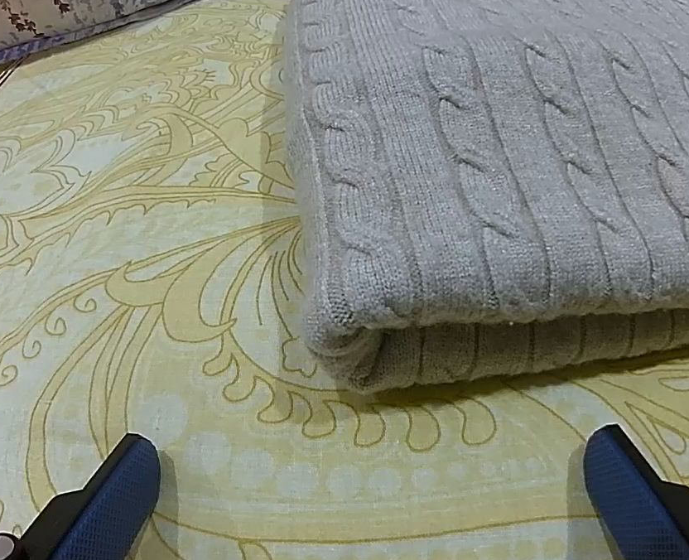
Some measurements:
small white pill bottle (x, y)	not in frame
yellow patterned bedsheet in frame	yes
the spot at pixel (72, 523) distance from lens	0.072 meters
